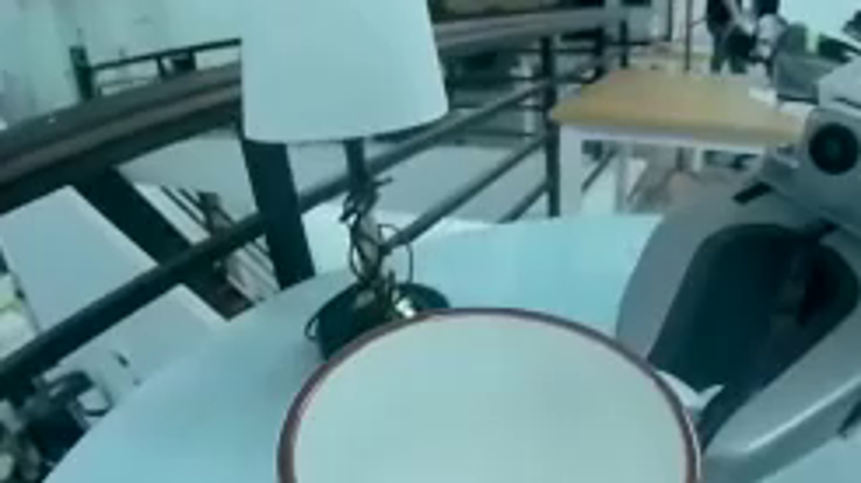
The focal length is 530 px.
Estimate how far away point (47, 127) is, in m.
0.45
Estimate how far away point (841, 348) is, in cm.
13.0
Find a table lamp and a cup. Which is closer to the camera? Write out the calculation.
Table lamp: at (341, 54), depth ≈ 32.5 cm
Cup: at (488, 477), depth ≈ 8.6 cm
Compare the depths: 8.6 < 32.5
Closer: cup
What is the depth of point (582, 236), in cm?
67.1
